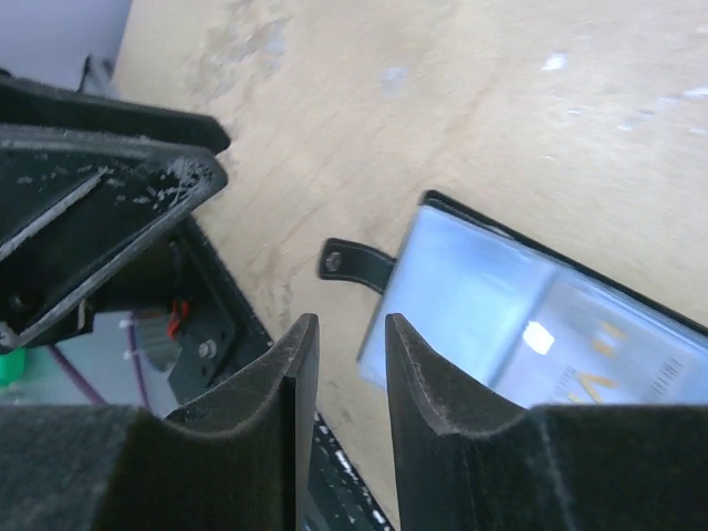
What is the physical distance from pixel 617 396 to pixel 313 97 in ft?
0.74

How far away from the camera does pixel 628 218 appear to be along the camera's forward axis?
6.94 inches

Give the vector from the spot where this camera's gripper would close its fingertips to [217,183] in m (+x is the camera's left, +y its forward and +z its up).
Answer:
(0.042, 0.003, 0.044)

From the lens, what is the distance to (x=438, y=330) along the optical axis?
8.63 inches

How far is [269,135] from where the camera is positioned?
0.32 m

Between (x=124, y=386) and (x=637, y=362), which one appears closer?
(x=637, y=362)

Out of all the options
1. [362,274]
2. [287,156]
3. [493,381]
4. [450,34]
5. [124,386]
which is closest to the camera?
[493,381]

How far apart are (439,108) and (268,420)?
196 millimetres

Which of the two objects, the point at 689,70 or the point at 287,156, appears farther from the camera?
the point at 287,156

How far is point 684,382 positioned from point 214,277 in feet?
0.98

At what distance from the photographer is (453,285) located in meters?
0.21

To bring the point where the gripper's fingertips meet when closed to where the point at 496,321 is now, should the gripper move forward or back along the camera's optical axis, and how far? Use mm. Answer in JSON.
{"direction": "forward", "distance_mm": 53}

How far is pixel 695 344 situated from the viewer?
0.16 m

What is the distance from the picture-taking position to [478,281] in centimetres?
20.7

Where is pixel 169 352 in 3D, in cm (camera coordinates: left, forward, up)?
(15.6, 40.5, -7.3)

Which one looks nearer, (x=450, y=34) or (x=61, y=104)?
(x=61, y=104)

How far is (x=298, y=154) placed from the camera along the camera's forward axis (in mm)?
302

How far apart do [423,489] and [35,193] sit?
13.3 cm

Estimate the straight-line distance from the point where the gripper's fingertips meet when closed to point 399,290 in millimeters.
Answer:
82

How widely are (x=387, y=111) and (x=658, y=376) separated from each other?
173 millimetres

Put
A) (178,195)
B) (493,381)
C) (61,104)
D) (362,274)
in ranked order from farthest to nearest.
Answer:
(362,274) → (493,381) → (61,104) → (178,195)

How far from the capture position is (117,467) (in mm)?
32

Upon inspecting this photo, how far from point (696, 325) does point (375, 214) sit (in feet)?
0.50

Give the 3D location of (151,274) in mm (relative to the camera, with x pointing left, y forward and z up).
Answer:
(151, 357, -7)

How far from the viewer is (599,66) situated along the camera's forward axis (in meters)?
0.18

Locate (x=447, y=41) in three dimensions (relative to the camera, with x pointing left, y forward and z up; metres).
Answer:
(-0.044, 0.227, 0.106)

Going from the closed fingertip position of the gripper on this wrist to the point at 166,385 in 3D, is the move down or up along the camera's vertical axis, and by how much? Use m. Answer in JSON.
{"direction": "down", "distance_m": 0.088}
